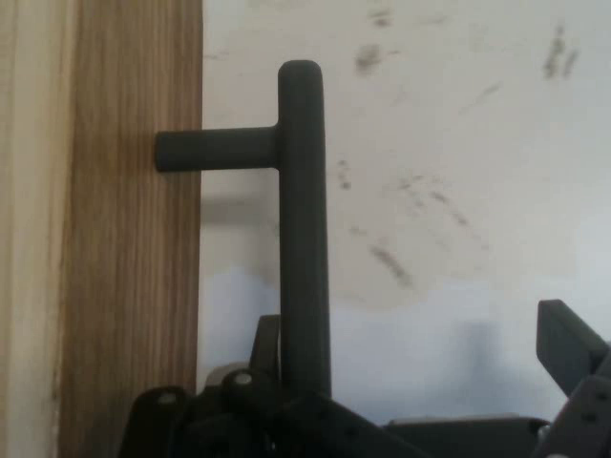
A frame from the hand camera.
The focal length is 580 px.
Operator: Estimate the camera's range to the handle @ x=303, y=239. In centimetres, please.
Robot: It's about 15.6 cm away.
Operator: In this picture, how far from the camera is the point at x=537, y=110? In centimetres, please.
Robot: Somewhere near 24.5 cm.
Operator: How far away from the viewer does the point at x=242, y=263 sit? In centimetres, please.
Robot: That's 24.7 cm.
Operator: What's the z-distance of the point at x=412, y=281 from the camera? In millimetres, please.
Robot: The camera is 238 mm from the point at x=412, y=281.
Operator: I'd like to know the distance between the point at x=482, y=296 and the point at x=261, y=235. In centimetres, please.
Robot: My estimate is 9.5 cm.
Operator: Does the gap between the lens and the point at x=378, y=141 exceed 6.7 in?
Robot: yes
